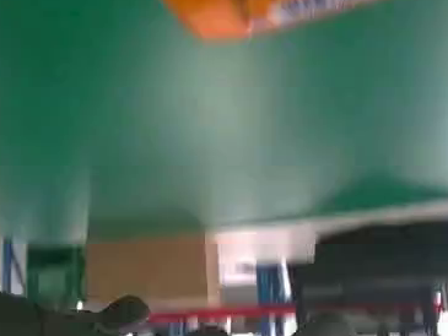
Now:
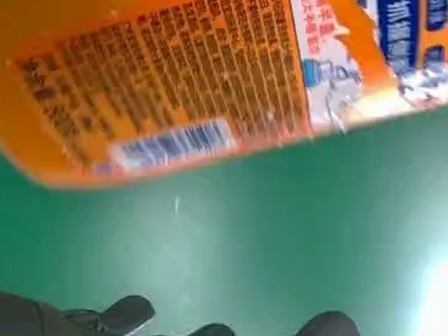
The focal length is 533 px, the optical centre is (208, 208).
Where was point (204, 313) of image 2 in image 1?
[286, 153]
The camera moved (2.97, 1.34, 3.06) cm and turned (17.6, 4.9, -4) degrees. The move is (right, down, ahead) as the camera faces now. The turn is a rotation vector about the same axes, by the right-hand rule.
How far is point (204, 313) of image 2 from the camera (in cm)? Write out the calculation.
Match in image 1: (286, 153)
Lens distortion: small
Without the rotation = (286, 153) rotated by (-17.6, -4.9, 4) degrees = (238, 322)
Parallax in x = 238 - 204 = 34 px
Pixels from centre = 238 - 208 = 30 px
Depth = (focal length * move right - pixels from centre * move ahead) / parallax = (533 * 2.97 - 30 * 3.06) / 34 = (1583.01 - 91.8) / 34 = 1491.21 / 34 = 43.9 cm
